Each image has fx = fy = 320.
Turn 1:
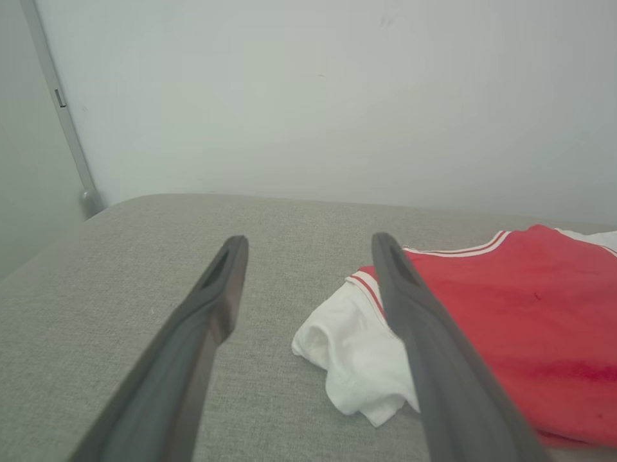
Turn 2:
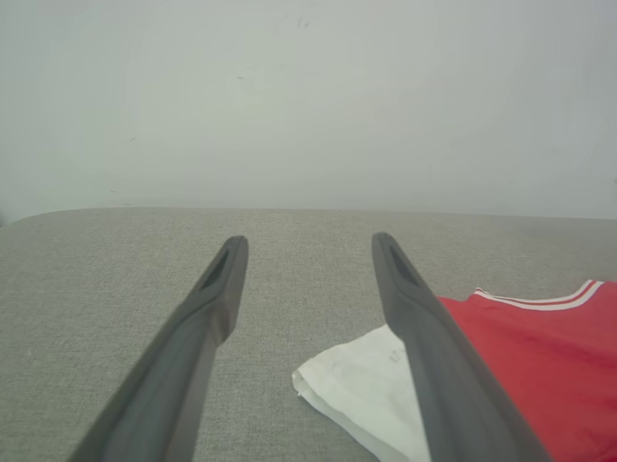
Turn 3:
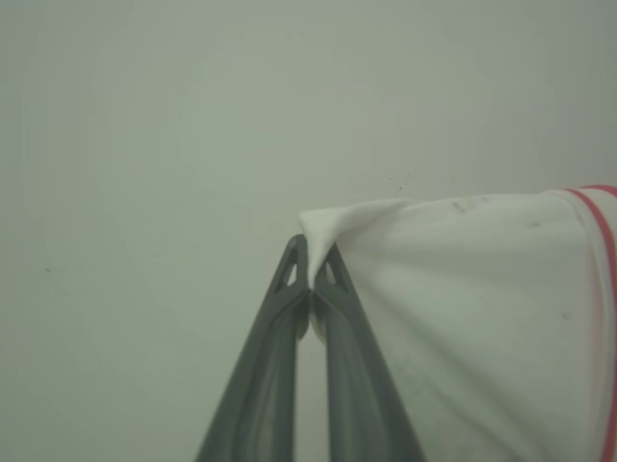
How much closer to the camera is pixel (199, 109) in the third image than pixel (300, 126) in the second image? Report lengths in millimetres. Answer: 167 mm
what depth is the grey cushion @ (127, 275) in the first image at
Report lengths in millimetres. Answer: 317 mm
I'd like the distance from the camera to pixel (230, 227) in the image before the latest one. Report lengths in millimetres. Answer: 406 mm
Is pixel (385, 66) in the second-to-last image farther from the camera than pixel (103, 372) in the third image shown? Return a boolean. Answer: true
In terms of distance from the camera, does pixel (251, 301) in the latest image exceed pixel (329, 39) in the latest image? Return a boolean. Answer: false
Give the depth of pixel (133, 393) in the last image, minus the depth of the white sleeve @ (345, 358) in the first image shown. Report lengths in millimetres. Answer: 160 mm
